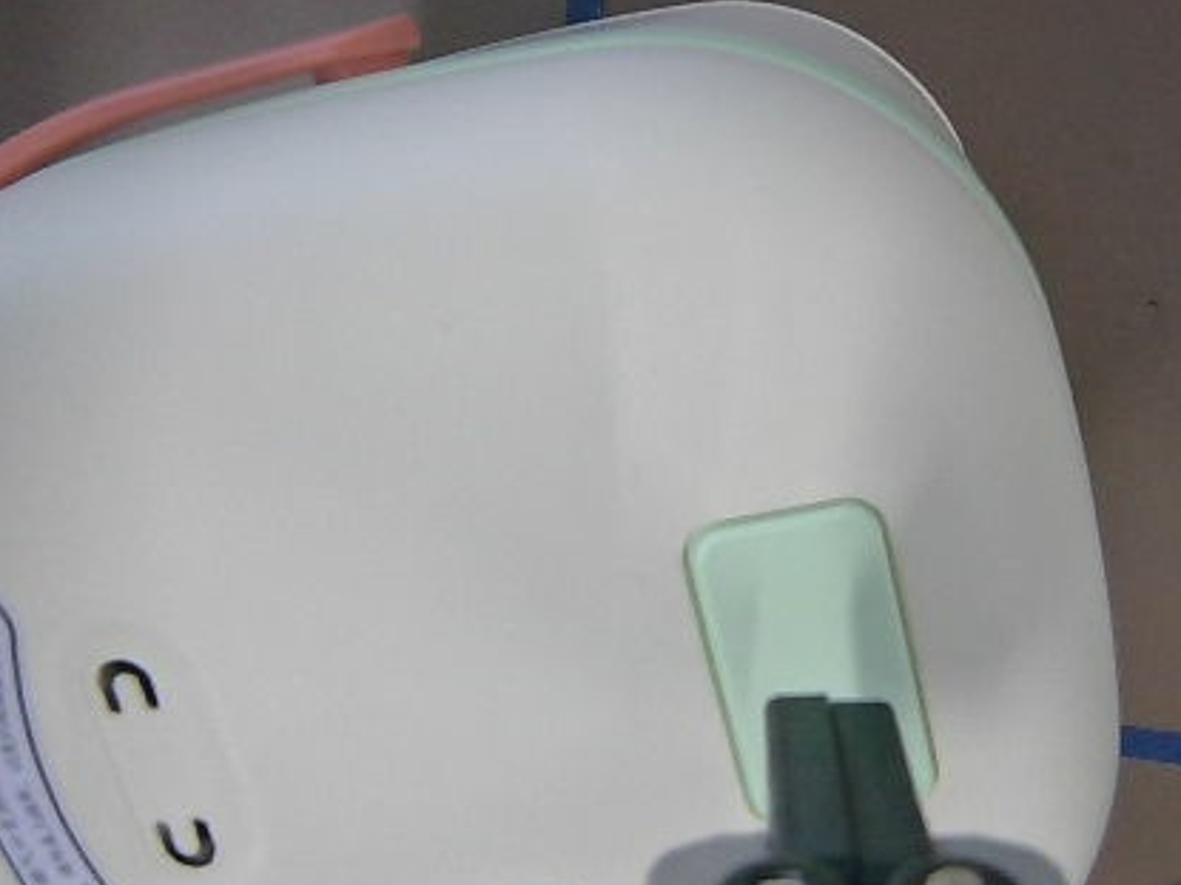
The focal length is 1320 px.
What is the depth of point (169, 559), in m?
0.171
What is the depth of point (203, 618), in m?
0.173
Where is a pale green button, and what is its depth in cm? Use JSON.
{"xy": [798, 601], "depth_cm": 16.7}
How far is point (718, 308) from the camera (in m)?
0.160
